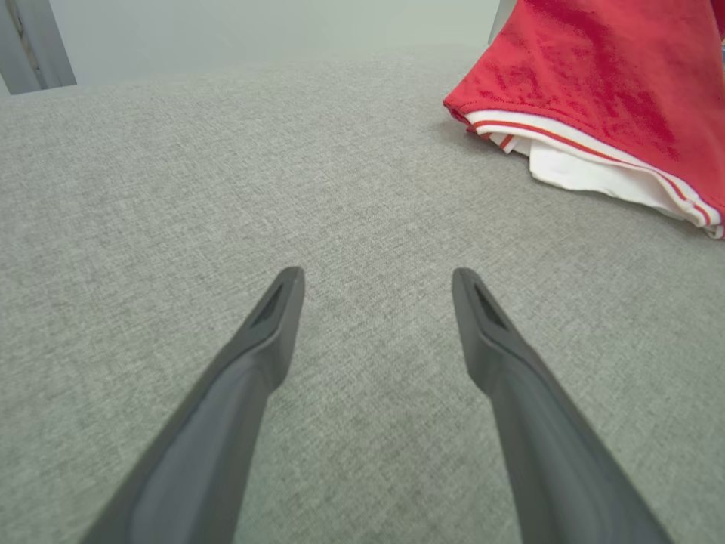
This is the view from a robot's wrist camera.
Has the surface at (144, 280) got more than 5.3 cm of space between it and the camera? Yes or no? yes
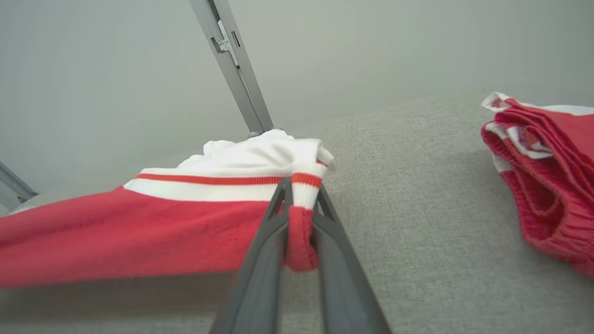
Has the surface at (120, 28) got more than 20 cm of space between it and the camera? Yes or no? yes
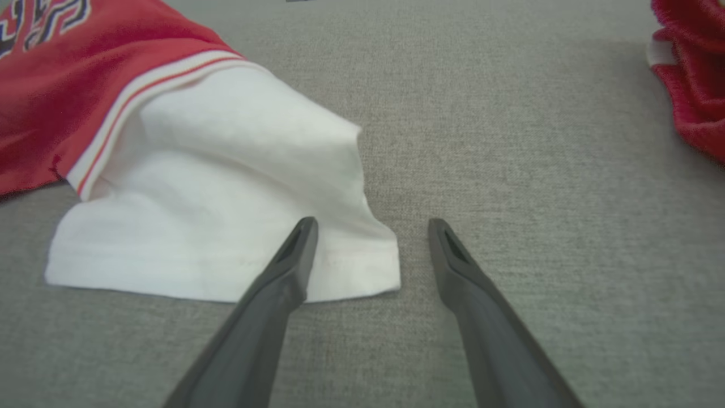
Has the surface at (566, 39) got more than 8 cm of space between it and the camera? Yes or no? yes
